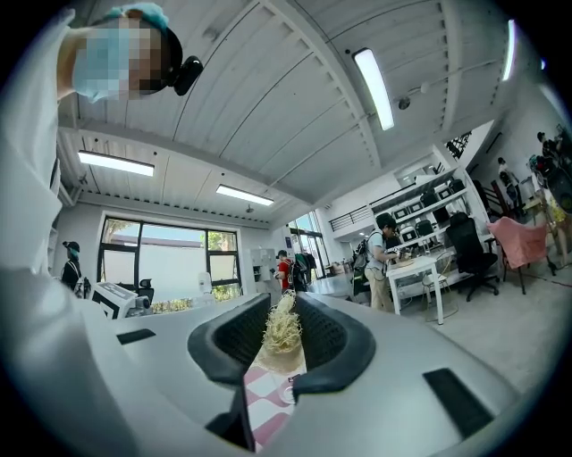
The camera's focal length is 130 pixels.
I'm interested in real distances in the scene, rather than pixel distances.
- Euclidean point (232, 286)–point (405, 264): 4.10 meters
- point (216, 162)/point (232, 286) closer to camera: point (216, 162)
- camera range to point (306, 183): 3.03 meters
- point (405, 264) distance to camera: 1.40 meters
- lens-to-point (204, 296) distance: 2.40 meters
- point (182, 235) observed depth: 3.06 meters
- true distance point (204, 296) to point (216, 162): 2.62 meters
